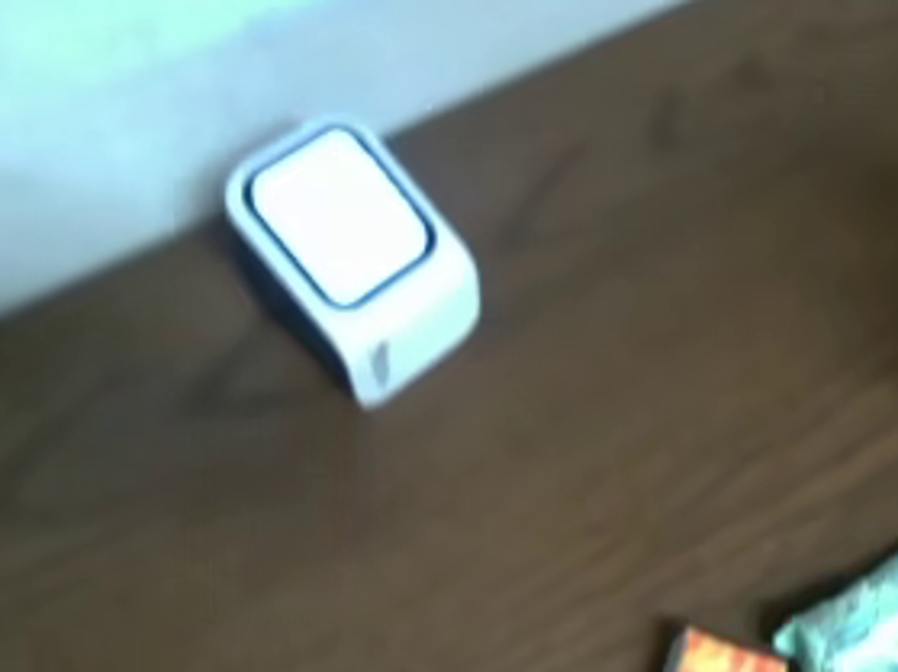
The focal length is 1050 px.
From the image, the width of the white barcode scanner is estimated at 93 mm.
Straight-line distance, the white barcode scanner seen at (368,278) to the teal packet seen at (889,647): 317 mm.
Based on the photo, the length of the white barcode scanner is estimated at 138 mm.
